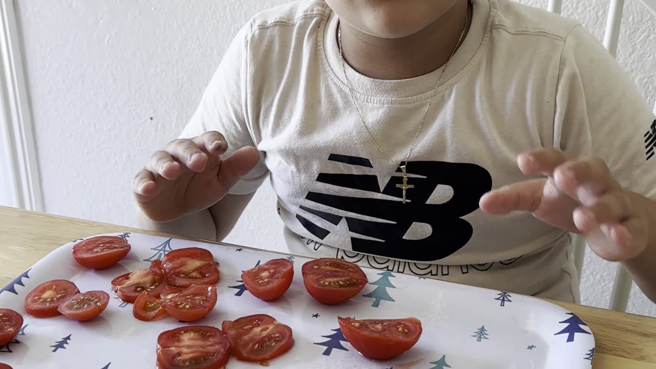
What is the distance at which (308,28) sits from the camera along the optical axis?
750mm

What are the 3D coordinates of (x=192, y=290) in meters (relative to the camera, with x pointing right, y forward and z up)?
(-0.12, 0.52, -0.09)

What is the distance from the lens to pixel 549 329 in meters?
0.48

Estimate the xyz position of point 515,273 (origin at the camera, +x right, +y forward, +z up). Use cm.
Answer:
(22, 71, -10)

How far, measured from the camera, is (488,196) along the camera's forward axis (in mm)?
461

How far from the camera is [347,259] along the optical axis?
2.36 feet

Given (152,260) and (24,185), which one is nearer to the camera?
(152,260)

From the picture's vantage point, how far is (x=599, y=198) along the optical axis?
1.43 ft

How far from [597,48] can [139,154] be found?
101 centimetres

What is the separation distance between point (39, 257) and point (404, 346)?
14.7 inches

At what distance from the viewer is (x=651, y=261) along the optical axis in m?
0.59

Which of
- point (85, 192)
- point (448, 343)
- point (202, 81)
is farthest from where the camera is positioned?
point (85, 192)

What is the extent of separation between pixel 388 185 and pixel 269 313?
243mm

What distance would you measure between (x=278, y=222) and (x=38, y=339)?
2.72 ft

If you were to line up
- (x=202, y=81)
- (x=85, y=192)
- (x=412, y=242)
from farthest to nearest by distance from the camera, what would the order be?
(x=85, y=192)
(x=202, y=81)
(x=412, y=242)

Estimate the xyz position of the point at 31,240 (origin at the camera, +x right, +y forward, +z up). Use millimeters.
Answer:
(-305, 628, -57)

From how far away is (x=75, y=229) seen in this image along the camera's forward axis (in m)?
0.65

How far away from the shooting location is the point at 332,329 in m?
0.49

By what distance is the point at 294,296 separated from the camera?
1.74 feet

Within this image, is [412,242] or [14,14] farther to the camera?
[14,14]

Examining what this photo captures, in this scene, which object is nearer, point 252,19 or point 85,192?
point 252,19

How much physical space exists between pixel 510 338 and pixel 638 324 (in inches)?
4.1

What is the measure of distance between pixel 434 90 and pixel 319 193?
0.18 metres
